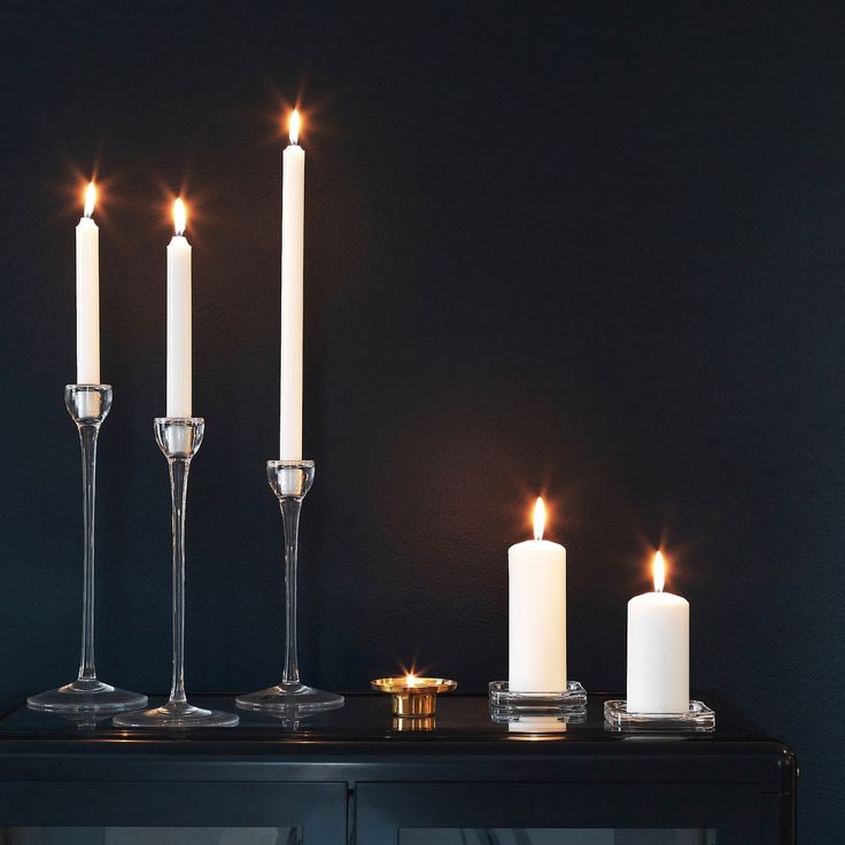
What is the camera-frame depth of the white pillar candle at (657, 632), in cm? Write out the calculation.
Opposite edges: (658, 550), (657, 715)
True span across the line of sight ≈ 15.3 cm
Span in pixels = √((658 - 657)² + (715 - 550)²) = 165 px
Focal length ≈ 1910 px
Depth = focal length × true span / span in pixels = 1910 × 15.3 / 165 = 177.1 cm
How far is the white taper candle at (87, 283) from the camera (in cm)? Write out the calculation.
Opposite edges: (86, 184), (88, 385)
True span across the line of sight ≈ 19.7 cm
Span in pixels = √((88 - 86)² + (385 - 184)²) = 201 px
Depth = focal length × true span / span in pixels = 1910 × 19.7 / 201 = 187.2 cm
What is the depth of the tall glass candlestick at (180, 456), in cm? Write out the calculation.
Opposite edges: (176, 418), (176, 727)
True span across the line of sight ≈ 29.4 cm
Span in pixels = 727 - 418 = 309 px
Depth = focal length × true span / span in pixels = 1910 × 29.4 / 309 = 181.7 cm
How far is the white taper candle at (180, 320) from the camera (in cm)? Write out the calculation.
Opposite edges: (178, 197), (178, 417)
True span across the line of sight ≈ 21.2 cm
Span in pixels = 417 - 197 = 220 px
Depth = focal length × true span / span in pixels = 1910 × 21.2 / 220 = 184.1 cm
